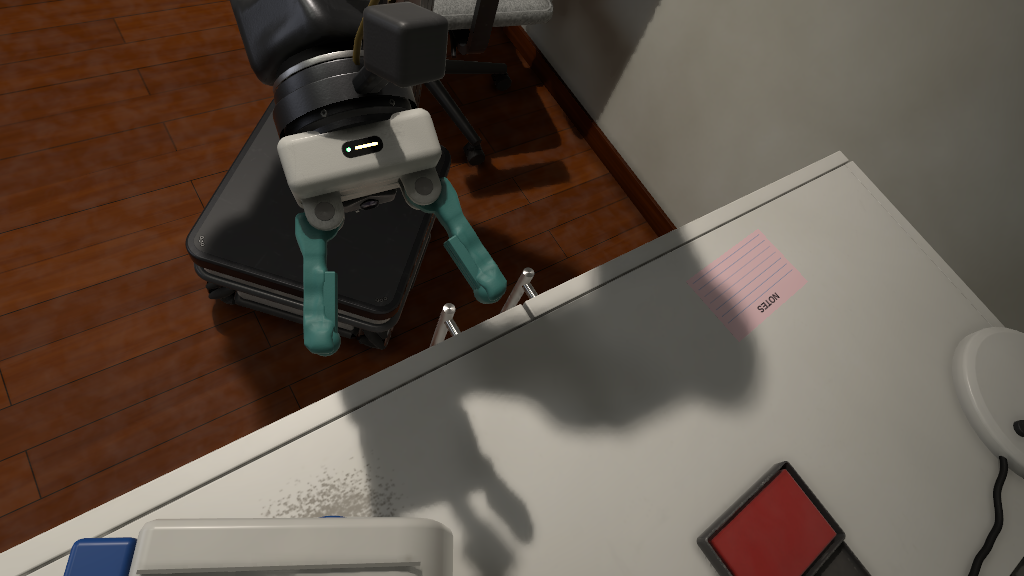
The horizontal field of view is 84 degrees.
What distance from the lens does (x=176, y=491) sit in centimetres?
37.7

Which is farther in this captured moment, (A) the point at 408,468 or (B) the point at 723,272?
(B) the point at 723,272

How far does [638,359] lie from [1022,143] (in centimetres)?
83.5

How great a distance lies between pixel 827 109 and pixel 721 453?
0.913 m

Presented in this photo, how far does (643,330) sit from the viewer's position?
523 millimetres

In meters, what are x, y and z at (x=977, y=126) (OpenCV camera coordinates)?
(0.759, -0.263, 0.928)

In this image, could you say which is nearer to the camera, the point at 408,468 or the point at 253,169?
the point at 408,468

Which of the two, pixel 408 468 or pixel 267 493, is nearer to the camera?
pixel 267 493

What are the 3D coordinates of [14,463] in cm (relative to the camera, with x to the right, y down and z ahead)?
(-89.2, 31.5, 102.0)

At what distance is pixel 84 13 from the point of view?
1.498 meters

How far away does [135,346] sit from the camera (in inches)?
45.60

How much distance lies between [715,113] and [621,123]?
32.3 centimetres

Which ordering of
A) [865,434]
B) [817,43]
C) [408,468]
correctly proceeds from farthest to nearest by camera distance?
[817,43] → [865,434] → [408,468]

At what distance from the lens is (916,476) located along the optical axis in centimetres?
52.5

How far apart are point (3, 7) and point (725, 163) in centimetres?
185.2

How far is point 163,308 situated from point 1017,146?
1588 millimetres

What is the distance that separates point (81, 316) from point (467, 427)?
1107mm

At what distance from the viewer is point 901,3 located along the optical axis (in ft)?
3.116

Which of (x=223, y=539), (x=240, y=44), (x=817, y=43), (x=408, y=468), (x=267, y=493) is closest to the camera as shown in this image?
(x=223, y=539)

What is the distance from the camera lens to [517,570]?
15.92 inches

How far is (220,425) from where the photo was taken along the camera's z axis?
3.711 ft

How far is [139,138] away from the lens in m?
1.373

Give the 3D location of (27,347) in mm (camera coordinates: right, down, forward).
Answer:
(-944, 116, 1109)
